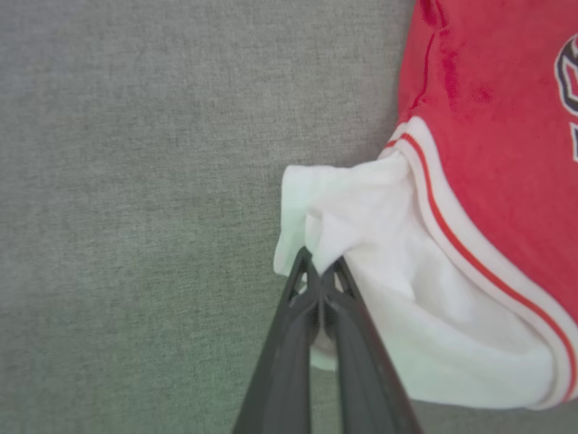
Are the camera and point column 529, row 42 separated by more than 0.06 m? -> Yes.
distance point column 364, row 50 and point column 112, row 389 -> Best guess: 0.171 m.
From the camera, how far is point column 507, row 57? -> Roughly 0.120 m.
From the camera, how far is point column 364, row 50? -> Its depth is about 0.128 m.
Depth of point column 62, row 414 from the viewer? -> I'd say 0.114 m.
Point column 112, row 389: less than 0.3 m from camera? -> Yes.
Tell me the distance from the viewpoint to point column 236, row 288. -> Roughly 0.118 m from the viewpoint.
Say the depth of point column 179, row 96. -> I'd say 0.124 m.
